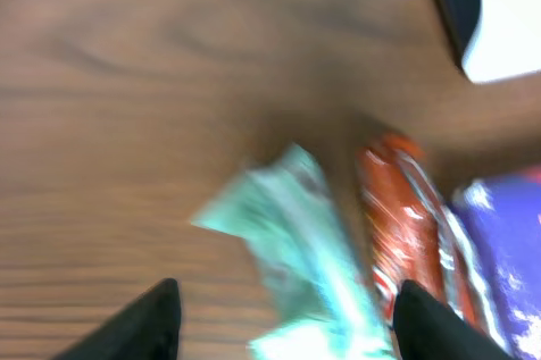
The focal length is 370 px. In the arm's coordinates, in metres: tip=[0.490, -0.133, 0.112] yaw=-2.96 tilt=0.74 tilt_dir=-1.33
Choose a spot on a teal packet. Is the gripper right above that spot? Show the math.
Teal packet: at (273, 209)
Spot straight below the gripper: (290, 289)
Offset right in the image: about -0.009 m
Offset up in the image: about 0.036 m
Image right, in the arm's axes = (cos(yaw), sin(yaw)) = (cos(-2.96), sin(-2.96)) = (-0.984, -0.181)
Image up, in the arm's axes = (-sin(yaw), cos(yaw)) = (0.181, -0.984)
Move = offset right * image right + offset up * image up = -0.009 * (-0.984, -0.181) + 0.036 * (0.181, -0.984) = (0.015, -0.034) m
New position = tip + move = (0.490, -0.133) + (0.015, -0.034) = (0.505, -0.167) m
Length of the move = sqrt(0.015^2 + (-0.034)^2) = 0.037 m
Lined up (within 0.02 m)? 0.037 >= 0.02, so no
